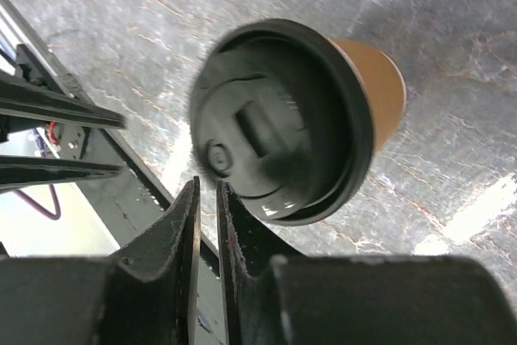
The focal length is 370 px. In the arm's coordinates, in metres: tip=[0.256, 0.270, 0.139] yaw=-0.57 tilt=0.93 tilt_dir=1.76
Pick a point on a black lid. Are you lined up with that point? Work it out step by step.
Black lid: pixel (282, 121)
Going straight down, the gripper lands at: (234, 178)
Error right in the picture ≈ 0.026 m
Error up in the picture ≈ 0.028 m
Picture right, in the arm's axes = (cos(yaw), sin(yaw)) = (cos(-0.57), sin(-0.57)) = (0.842, -0.540)
Picture up, in the arm's axes = (-sin(yaw), cos(yaw)) = (0.540, 0.842)
Move = error right × picture right + error up × picture up = 0.026 × (0.842, -0.540) + 0.028 × (0.540, 0.842) = (0.037, 0.010) m
Goal = tip + move = (0.256, 0.270) + (0.037, 0.010) = (0.293, 0.280) m
Length of the move = √(0.037² + 0.010²) = 0.038 m
Lined up (within 0.02 m)? 0.038 ≥ 0.02, so no
